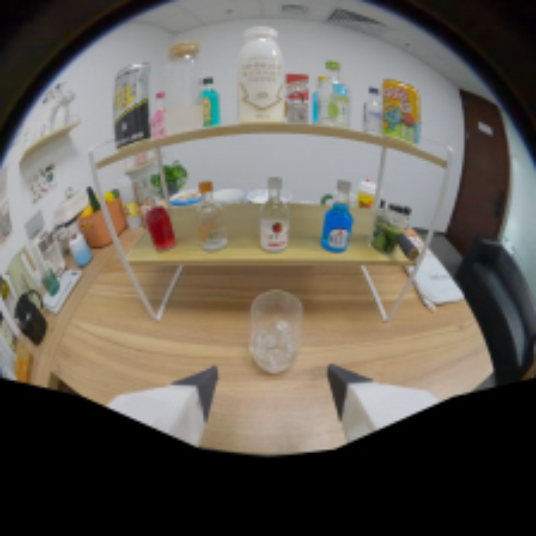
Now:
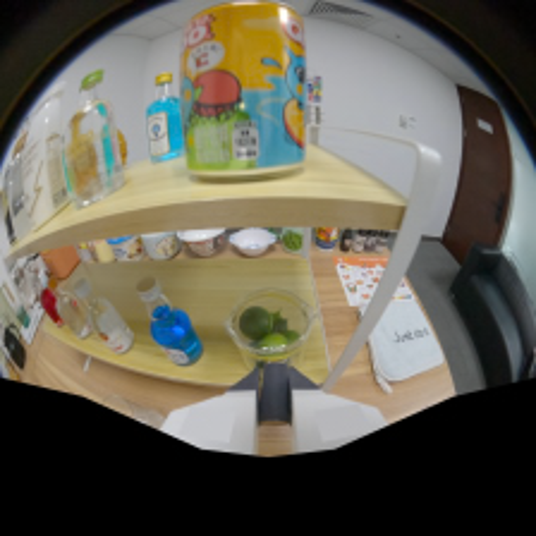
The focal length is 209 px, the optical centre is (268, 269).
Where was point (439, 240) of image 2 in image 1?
[444, 235]
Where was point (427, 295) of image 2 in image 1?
hidden
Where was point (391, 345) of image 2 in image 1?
[429, 281]
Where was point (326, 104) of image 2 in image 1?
hidden
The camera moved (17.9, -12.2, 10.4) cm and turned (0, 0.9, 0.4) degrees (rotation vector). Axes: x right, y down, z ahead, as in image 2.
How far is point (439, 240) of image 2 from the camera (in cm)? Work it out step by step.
In image 1: (444, 235)
Lens distortion: too large to triangulate
Depth by eye ~ 211.3 cm
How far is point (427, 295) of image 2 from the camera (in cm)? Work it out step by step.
In image 1: hidden, so can't triangulate
Depth by eye ~ 138.9 cm
